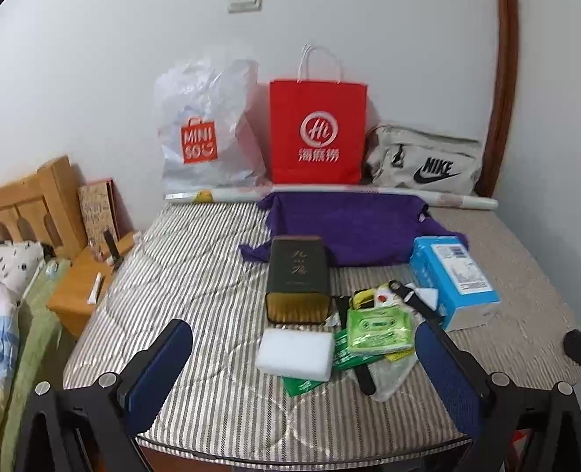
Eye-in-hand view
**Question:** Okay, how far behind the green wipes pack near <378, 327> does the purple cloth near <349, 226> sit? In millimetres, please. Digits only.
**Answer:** 261

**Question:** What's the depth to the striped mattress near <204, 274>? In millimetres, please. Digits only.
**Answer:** 427

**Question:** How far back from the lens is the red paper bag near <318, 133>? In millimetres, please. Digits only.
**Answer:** 602

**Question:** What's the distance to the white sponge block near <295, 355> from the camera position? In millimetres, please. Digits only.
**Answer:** 267

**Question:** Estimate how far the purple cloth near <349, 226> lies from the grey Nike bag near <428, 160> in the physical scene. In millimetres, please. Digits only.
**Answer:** 296

